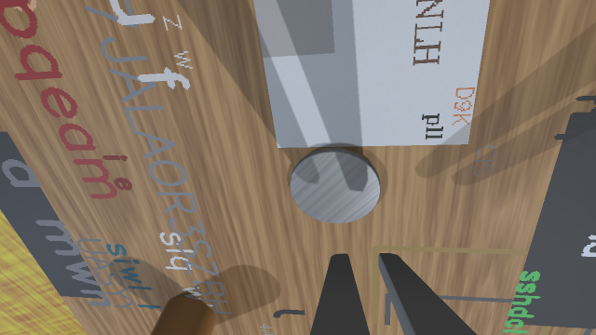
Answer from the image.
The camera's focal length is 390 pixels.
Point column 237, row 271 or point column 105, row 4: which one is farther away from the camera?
Point column 237, row 271.
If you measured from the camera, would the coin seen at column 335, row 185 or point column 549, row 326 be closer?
The coin seen at column 335, row 185.
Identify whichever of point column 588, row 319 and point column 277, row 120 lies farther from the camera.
Point column 588, row 319.
